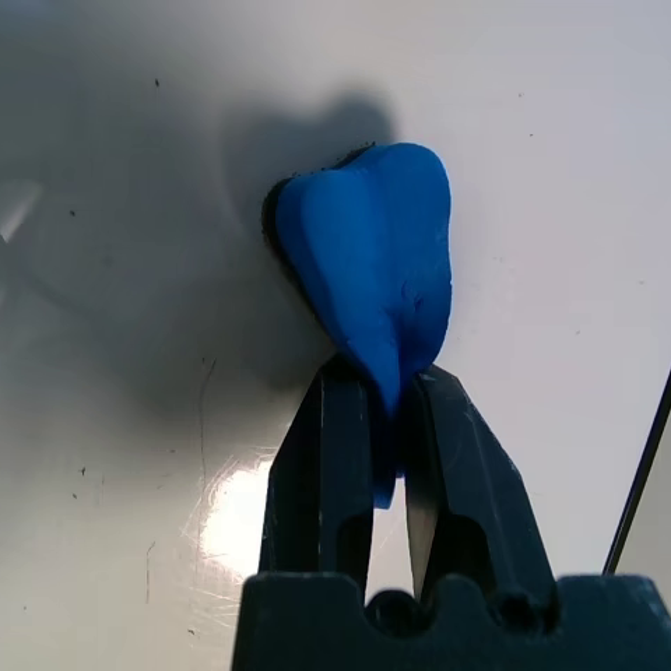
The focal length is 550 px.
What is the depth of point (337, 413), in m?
0.10
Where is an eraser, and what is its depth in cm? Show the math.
Pixel: (372, 273)
Endpoints: (332, 166), (442, 340)
Apparent span = √((442 − 332)² + (340 − 166)²) = 206 px
True span ≈ 4.1 cm
Distance from the camera = focal length × true span / apparent span = 550 × 4.1 / 206 = 10.9 cm
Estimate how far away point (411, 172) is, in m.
0.10
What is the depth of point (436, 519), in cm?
8.1
